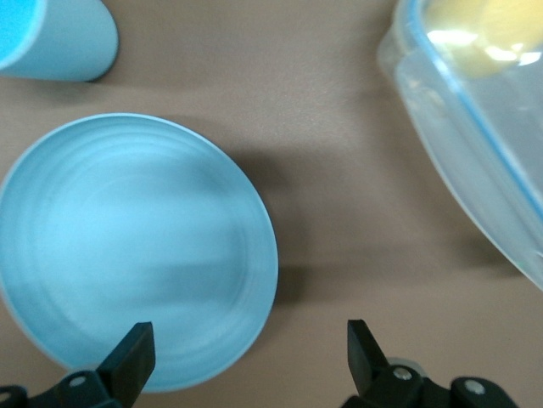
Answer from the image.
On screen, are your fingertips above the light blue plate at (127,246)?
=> Nope.
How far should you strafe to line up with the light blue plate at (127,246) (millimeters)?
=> Probably 100 mm left.
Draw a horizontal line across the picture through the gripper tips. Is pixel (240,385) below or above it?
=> In the picture, pixel (240,385) is below the gripper tips.
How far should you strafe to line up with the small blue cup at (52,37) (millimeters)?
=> Probably 97 mm left.
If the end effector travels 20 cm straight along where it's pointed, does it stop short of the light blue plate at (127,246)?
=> nope
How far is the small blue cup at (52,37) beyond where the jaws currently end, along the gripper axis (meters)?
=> 0.012 m or so.
